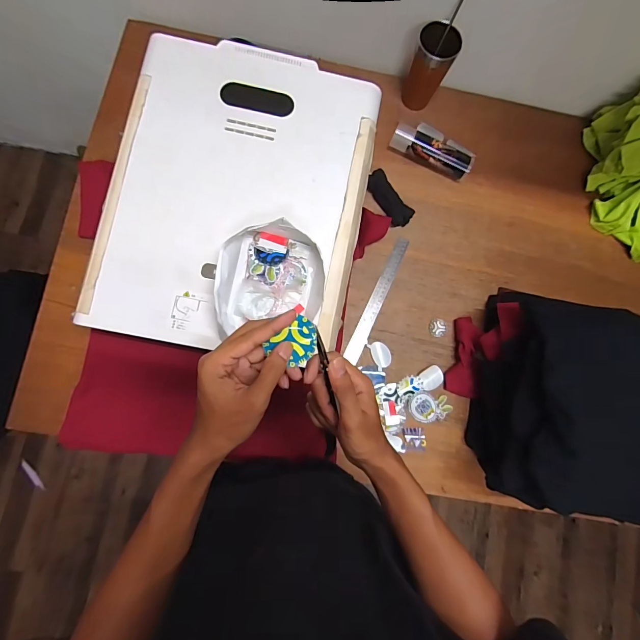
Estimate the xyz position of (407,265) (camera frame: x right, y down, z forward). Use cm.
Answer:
(18.8, -11.6, 74.8)

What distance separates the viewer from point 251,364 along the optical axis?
36.4cm

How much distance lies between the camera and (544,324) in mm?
548

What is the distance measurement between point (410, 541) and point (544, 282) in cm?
62.8

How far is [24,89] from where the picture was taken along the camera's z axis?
141.1cm

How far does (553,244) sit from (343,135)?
541 mm

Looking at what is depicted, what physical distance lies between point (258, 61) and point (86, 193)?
436mm

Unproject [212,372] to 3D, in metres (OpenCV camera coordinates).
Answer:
(-0.099, 0.048, 0.322)

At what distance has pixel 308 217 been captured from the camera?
22.56 inches

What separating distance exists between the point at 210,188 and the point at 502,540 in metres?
1.716

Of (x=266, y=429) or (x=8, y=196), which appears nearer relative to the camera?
(x=266, y=429)

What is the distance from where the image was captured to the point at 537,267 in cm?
77.2

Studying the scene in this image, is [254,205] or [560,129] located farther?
[560,129]

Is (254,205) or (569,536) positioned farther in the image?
(569,536)

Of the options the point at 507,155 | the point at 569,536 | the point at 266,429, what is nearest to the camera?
the point at 266,429

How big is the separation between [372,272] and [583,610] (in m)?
1.771

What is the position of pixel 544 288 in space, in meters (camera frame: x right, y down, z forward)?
(0.478, -0.067, 0.746)

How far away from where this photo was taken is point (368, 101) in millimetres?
603

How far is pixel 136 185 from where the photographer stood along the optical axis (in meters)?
0.558

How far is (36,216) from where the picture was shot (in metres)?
1.566

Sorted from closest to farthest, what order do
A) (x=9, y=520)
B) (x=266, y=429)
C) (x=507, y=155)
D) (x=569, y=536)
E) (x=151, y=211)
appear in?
1. (x=151, y=211)
2. (x=266, y=429)
3. (x=507, y=155)
4. (x=9, y=520)
5. (x=569, y=536)

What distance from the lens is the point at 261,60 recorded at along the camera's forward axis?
60.0 cm

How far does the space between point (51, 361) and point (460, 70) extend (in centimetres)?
115.3
